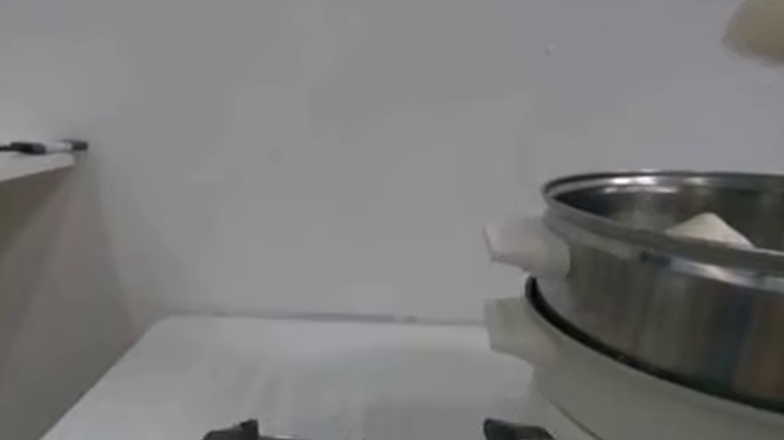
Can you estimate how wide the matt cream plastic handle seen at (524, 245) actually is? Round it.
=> 2 in
